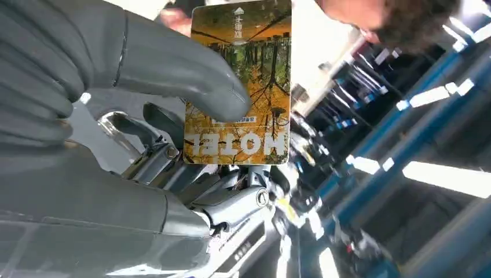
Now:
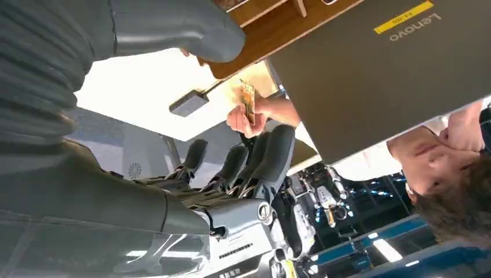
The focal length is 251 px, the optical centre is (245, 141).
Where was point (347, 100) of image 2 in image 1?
out of view
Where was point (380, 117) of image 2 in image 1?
out of view
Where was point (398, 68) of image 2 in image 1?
out of view
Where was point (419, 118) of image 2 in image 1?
out of view
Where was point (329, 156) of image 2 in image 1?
out of view
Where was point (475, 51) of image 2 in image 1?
out of view
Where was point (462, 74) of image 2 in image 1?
out of view
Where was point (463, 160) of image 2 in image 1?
out of view
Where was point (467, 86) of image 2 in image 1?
out of view
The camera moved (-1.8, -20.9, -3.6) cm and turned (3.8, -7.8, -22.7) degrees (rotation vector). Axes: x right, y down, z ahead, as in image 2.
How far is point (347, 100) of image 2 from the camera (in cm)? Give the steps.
Match in image 1: out of view, so can't triangulate
Estimated depth ≈ 31.1 cm
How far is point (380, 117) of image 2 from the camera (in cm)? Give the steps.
Match in image 1: out of view, so can't triangulate
Estimated depth ≈ 28.7 cm
